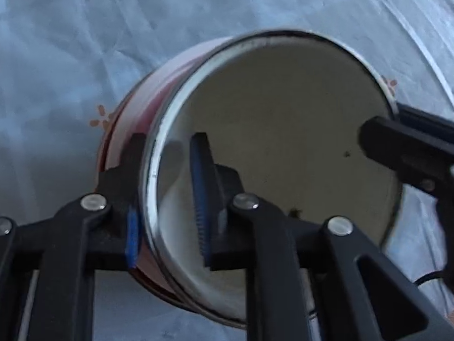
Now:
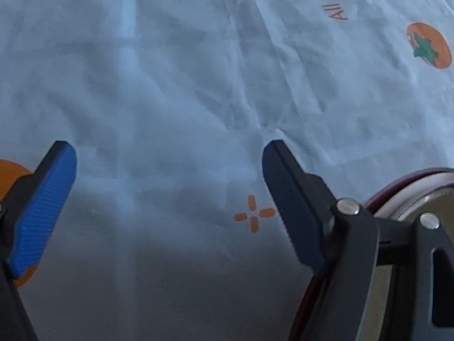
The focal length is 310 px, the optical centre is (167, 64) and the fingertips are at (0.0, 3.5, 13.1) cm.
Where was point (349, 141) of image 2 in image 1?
[179, 47]
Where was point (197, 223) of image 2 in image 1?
[65, 135]
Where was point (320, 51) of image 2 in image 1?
out of view
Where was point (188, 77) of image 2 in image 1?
[45, 30]
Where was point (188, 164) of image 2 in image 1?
[50, 93]
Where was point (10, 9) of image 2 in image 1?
out of view
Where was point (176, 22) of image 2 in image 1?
out of view
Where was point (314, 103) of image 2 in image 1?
[145, 24]
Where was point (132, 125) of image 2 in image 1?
[10, 77]
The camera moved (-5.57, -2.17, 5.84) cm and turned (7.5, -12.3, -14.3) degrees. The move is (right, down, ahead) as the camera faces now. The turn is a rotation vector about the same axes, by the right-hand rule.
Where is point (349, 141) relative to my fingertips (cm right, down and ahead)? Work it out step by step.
In image 1: (179, 47)
Lens distortion: too large to triangulate
Estimated depth ~ 16.3 cm
Right of the camera ~ 11.2 cm
Down from the camera ~ 4.7 cm
From the fingertips = (right, down, depth) - fingertips = (11.2, 4.7, 16.3) - (0.0, 3.5, 13.1) = (11.2, 1.2, 3.2) cm
Between the fingers? no
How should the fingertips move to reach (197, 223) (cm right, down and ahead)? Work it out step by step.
In image 1: (65, 135)
Lens distortion: too large to triangulate
Estimated depth ~ 14.5 cm
Right of the camera ~ 1.6 cm
Down from the camera ~ 8.2 cm
From the fingertips = (right, down, depth) - fingertips = (1.6, 8.2, 14.5) - (0.0, 3.5, 13.1) = (1.6, 4.7, 1.4) cm
Between the fingers? no
